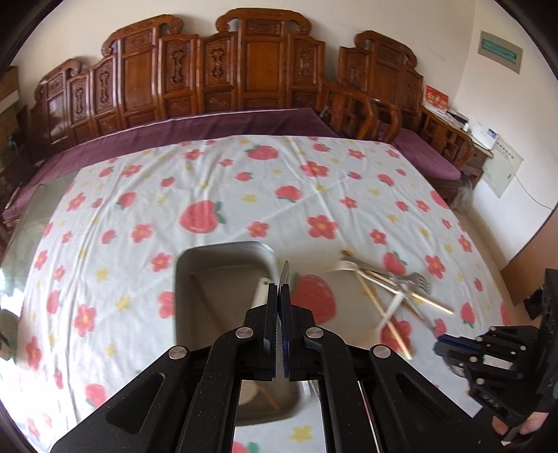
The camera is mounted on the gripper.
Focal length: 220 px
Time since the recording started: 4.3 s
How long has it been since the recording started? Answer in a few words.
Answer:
4.3 s
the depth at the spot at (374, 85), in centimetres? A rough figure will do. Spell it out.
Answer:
One hundred one centimetres
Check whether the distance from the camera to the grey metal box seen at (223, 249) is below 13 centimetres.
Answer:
No
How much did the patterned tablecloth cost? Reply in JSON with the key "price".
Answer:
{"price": "can't tell from the photo"}
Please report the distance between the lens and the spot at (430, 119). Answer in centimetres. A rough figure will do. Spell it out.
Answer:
One hundred five centimetres
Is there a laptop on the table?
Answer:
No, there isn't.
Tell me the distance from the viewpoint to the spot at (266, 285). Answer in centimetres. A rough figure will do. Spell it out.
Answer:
Twenty-seven centimetres
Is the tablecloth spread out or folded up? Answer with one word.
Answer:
Spread
